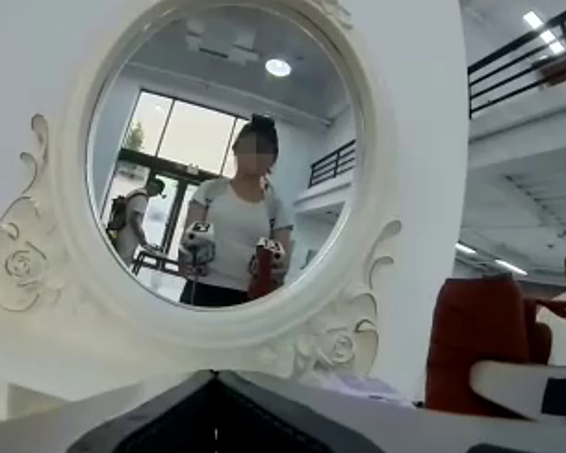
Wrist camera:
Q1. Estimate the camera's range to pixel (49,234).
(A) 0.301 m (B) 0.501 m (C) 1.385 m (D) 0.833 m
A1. A

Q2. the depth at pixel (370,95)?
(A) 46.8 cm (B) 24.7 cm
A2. A

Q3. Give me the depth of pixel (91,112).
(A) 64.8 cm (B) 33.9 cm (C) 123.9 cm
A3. B

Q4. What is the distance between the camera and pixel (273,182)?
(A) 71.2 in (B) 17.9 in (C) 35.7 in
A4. B

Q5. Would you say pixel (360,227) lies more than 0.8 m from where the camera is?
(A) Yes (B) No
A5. B

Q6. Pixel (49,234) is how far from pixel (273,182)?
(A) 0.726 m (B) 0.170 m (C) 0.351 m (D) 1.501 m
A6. C

